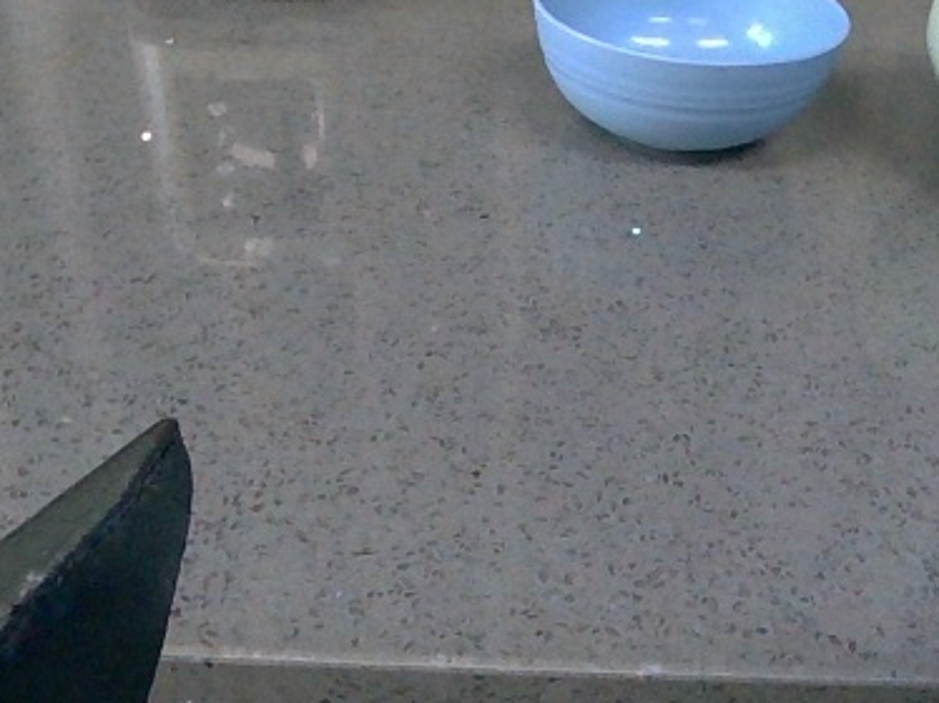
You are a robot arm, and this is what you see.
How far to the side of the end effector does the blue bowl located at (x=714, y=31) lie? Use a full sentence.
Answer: The arm's lateral step to align the jaws with the blue bowl is 9 centimetres right.
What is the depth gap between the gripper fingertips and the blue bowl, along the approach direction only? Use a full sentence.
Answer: Measured along the approach axis, the fingertips are short of the blue bowl by 39 centimetres.
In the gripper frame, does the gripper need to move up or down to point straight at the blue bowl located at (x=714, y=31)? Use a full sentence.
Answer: To aim directly at the blue bowl located at (x=714, y=31), the end effector must shift, in its own frame, down.
